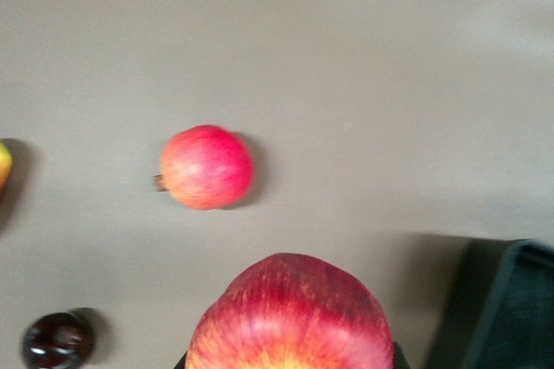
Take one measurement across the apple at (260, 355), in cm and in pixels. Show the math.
Actual span ≈ 6.2 cm
Opposite edges: (187, 355), (392, 355)
Span in the image = 392 - 187 = 205 px
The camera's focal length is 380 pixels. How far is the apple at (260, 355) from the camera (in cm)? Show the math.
Depth = focal length · actual span / span in the image = 380 · 6.2 / 205 = 11.5 cm
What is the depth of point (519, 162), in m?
0.37
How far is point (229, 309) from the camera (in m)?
0.11
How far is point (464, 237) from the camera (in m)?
0.38
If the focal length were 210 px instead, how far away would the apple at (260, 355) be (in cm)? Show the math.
Depth = focal length · actual span / span in the image = 210 · 6.2 / 205 = 6.4 cm
